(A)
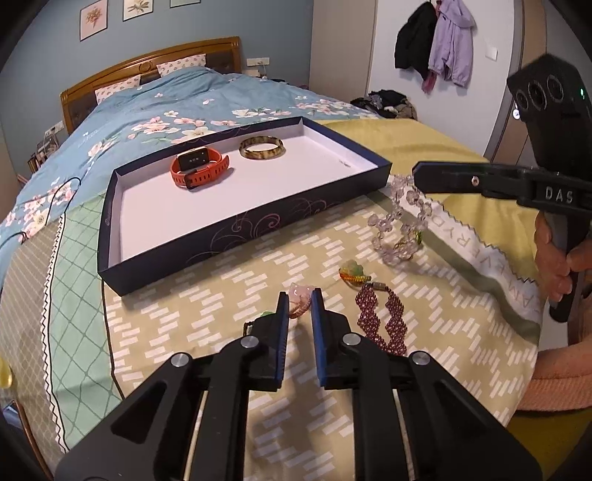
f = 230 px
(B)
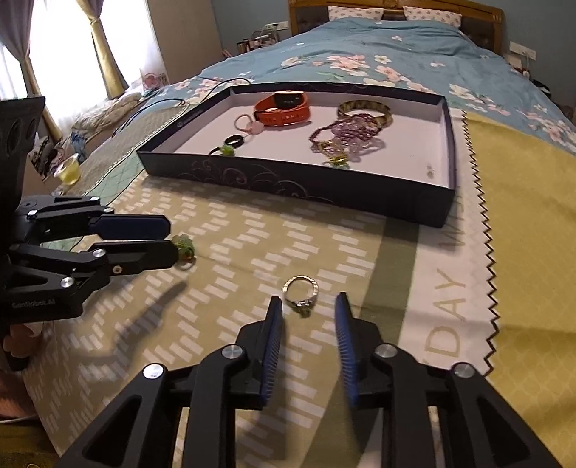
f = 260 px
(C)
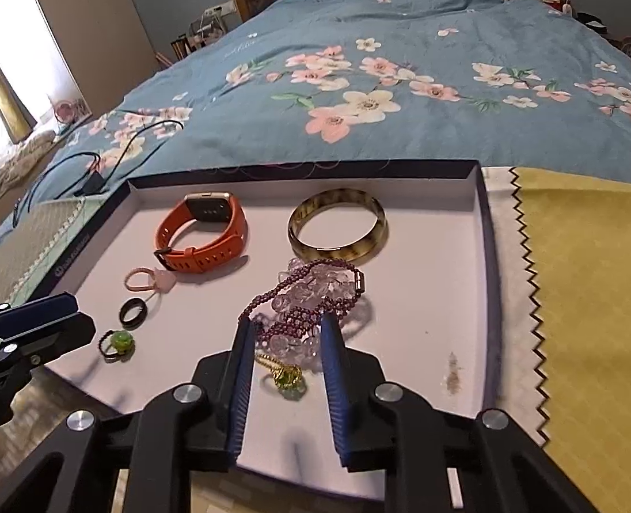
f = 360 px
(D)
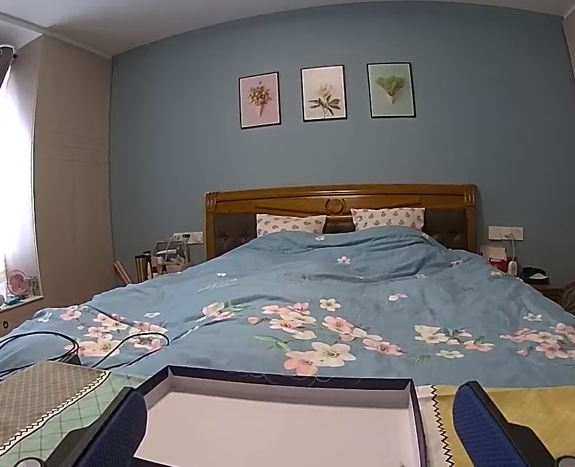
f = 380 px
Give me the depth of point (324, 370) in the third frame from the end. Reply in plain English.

Somewhere near 108 mm.

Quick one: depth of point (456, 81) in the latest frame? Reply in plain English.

That's 2246 mm.

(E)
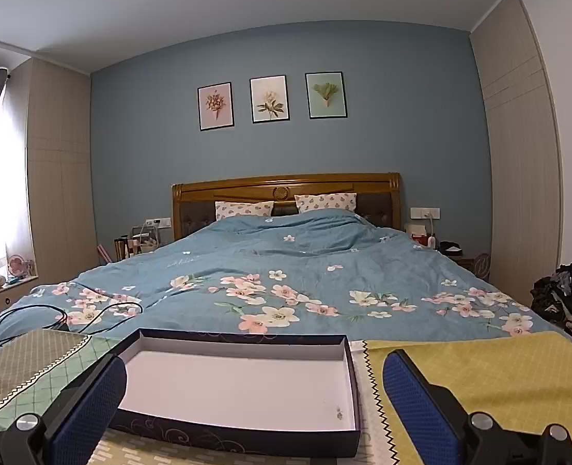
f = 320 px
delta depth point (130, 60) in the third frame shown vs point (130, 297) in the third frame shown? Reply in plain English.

Point (130, 60) in the third frame shown is 1946 mm farther back.

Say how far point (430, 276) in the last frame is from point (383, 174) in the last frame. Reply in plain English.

They're about 1412 mm apart.

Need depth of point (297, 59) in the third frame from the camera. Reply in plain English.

Estimated at 665 mm.

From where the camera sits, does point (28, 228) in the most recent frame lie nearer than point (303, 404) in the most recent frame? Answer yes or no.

No.

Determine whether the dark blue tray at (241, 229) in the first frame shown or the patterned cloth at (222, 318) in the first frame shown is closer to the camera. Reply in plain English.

The patterned cloth is the nearer one.

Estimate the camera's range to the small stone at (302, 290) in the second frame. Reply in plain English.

The depth is 139 mm.

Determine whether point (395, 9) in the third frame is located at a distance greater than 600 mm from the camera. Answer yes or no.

Yes.

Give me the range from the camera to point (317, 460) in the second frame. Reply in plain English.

Roughly 79 mm from the viewpoint.

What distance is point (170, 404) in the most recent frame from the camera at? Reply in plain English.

Looks like 289 mm.

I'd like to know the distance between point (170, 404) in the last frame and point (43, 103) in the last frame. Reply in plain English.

They're about 2909 mm apart.

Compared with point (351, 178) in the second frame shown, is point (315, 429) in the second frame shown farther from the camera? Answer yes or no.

No.

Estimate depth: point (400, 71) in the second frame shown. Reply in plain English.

That's 656 mm.

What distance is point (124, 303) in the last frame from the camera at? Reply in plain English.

Estimated at 939 mm.

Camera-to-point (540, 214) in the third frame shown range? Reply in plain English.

About 190 mm from the camera.

